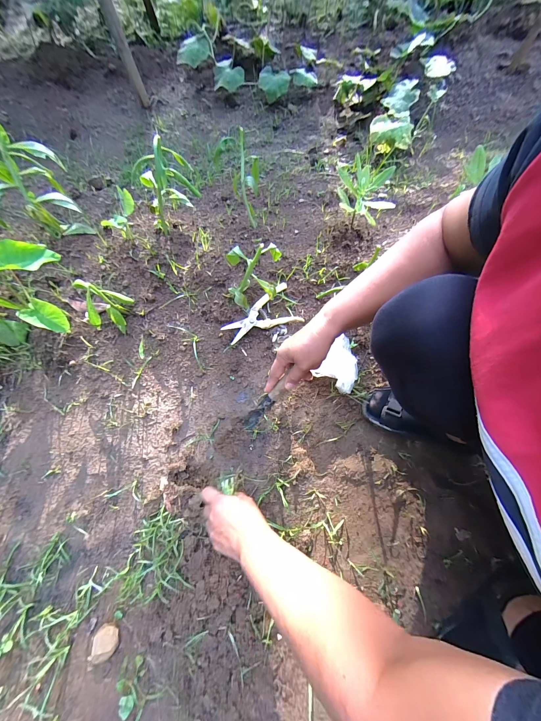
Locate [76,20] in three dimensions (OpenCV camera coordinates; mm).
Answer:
(-975, -1713, 1295)

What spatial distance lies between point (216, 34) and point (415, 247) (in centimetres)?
152.9

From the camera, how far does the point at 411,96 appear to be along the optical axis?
0.863 m

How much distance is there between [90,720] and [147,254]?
0.872 metres

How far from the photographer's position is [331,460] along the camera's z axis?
1.762 feet

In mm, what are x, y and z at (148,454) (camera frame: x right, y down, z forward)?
(-259, 200, 547)

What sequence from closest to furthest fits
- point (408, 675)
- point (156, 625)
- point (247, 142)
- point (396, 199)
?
1. point (408, 675)
2. point (156, 625)
3. point (396, 199)
4. point (247, 142)

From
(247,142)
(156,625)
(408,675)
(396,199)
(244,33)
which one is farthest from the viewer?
(244,33)

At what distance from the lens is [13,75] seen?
3.722 feet

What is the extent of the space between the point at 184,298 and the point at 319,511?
55.6cm

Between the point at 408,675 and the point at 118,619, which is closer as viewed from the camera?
the point at 408,675

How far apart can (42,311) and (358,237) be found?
2.345 ft

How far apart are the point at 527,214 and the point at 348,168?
970 mm

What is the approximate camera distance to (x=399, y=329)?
0.817 feet

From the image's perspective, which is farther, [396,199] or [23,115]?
[23,115]

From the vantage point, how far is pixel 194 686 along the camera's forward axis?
426 mm

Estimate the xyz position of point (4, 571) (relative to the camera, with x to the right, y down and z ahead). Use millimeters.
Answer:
(-494, 392, 478)

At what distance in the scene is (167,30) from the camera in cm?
132.6

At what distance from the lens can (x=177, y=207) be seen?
79.3 centimetres

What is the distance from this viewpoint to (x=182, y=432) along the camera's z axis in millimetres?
558

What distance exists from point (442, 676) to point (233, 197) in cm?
98.6

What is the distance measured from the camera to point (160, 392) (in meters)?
0.585

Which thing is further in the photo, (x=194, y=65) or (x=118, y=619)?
(x=194, y=65)
